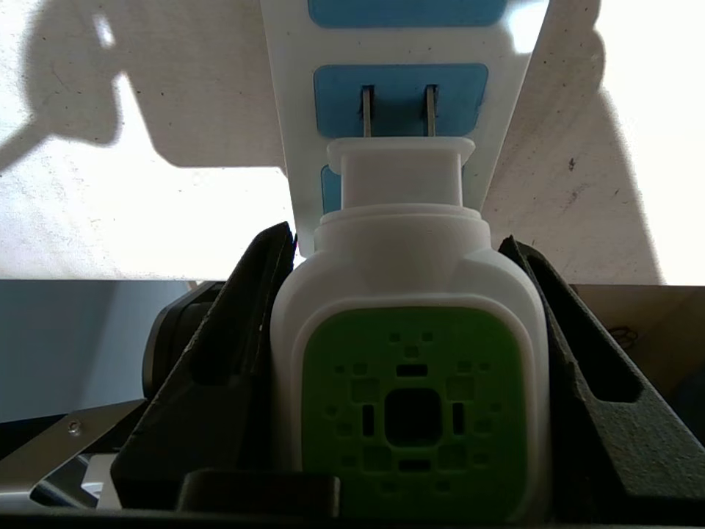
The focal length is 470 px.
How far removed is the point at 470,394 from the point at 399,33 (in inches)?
2.94

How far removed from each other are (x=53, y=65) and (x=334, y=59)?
0.222ft

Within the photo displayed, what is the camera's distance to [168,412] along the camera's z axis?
73mm

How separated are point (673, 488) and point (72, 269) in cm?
19.9

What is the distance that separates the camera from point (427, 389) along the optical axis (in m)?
0.075

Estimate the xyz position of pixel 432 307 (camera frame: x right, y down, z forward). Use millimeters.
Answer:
(13, 7, 77)

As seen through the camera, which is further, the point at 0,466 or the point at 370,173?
the point at 0,466

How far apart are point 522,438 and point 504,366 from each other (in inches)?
0.46

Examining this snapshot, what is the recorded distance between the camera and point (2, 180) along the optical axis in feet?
0.471

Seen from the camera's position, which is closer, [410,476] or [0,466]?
[410,476]

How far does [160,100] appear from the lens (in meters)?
0.121

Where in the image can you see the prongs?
(431, 113)

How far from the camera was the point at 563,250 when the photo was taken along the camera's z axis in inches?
7.41

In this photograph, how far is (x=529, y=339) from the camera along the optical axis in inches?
3.07

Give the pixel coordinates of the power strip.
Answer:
(297, 147)

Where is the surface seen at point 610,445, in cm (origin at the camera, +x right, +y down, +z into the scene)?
(3.8, 2.7, 6.9)

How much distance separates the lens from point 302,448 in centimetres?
7.6

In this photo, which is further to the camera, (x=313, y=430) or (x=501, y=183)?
(x=501, y=183)

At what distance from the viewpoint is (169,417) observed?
0.238 feet
